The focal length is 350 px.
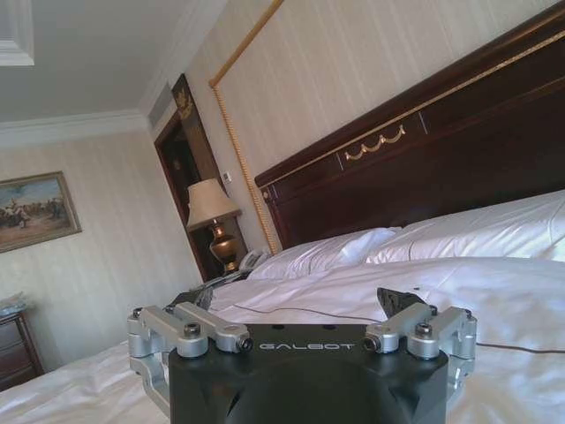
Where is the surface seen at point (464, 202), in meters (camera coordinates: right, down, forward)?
(0.724, -0.045, 1.336)

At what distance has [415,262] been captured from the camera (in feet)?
2.714

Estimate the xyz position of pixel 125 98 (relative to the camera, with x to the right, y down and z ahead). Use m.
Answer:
(-1.542, -1.169, 3.469)

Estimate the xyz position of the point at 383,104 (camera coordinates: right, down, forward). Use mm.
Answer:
(449, -468, 1473)

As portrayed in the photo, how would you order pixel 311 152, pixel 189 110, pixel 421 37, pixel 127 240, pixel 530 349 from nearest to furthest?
pixel 530 349
pixel 421 37
pixel 311 152
pixel 189 110
pixel 127 240

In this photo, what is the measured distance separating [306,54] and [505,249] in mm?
1395

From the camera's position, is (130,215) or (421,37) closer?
(421,37)

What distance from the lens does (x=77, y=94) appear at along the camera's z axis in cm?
305.7

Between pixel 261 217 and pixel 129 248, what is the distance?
1728 mm

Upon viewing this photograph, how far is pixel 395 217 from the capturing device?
1608 millimetres

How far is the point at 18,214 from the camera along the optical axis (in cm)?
303.2

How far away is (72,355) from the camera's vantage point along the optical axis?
305.5cm

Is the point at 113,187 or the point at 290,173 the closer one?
the point at 290,173

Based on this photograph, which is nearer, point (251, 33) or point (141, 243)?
point (251, 33)

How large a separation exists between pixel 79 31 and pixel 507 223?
2.725m

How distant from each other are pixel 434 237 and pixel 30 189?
3446mm

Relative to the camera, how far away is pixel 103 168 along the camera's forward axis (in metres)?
3.503

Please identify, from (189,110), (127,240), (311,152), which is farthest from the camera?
(127,240)

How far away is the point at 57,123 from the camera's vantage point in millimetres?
3349

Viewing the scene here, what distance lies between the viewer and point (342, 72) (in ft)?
5.458

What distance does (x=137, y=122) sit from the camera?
12.432 ft

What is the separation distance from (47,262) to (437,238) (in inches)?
130.39

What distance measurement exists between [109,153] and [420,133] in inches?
125.72
